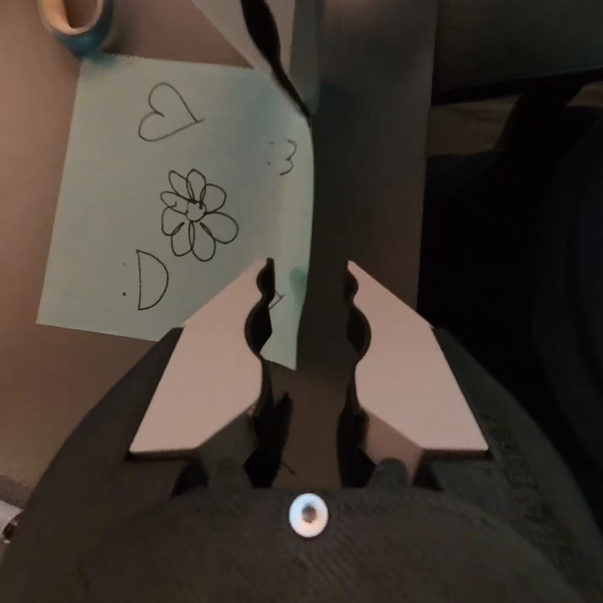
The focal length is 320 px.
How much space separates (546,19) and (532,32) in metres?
0.013

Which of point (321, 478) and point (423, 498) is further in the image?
point (321, 478)

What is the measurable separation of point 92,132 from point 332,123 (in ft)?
0.437

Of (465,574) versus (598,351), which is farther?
(598,351)

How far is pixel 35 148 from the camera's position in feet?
0.602

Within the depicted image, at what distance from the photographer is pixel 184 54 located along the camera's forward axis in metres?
0.178

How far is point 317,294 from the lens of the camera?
16.7cm

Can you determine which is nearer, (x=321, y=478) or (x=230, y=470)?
(x=230, y=470)

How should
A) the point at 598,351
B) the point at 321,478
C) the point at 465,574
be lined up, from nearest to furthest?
the point at 465,574 → the point at 321,478 → the point at 598,351

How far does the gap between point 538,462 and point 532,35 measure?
0.957 feet

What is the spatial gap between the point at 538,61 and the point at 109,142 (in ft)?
0.938

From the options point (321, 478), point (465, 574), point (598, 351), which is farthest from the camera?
point (598, 351)

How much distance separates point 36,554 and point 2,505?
0.585 feet

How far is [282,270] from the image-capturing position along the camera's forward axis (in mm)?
169

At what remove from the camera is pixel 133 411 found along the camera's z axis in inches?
2.82

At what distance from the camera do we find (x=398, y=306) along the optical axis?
0.104m

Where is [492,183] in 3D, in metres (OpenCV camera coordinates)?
(0.185, -0.114, 0.299)

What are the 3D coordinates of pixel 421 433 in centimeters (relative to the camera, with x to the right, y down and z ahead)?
(2.5, 2.7, 6.6)

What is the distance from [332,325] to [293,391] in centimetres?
4.0

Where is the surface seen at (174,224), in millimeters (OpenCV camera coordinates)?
(-68, -42, 175)

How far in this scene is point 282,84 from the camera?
14.0 centimetres

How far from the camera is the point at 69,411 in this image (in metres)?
0.176

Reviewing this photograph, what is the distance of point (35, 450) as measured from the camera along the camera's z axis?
17.7 cm
